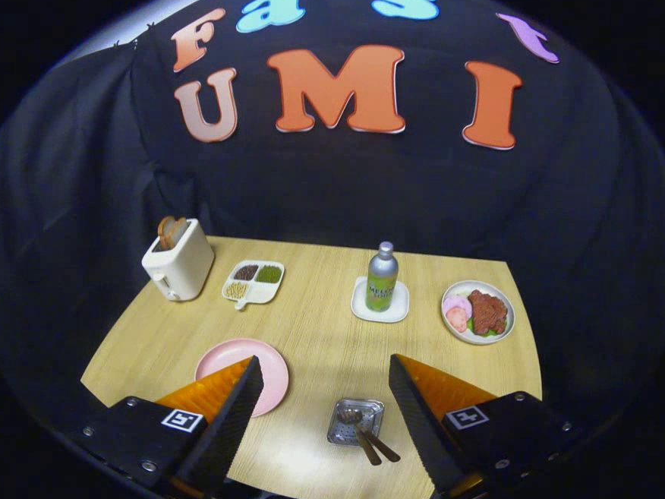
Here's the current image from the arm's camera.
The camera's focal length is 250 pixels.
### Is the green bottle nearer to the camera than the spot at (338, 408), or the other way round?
the spot at (338, 408)

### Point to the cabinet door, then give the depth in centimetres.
I can't see the cabinet door here.

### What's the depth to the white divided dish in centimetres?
62.7 cm

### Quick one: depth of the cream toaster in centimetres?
51.4 cm

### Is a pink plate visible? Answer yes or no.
yes

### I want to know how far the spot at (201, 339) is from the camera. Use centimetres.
48.5 cm

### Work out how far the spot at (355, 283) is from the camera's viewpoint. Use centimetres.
62.2 cm

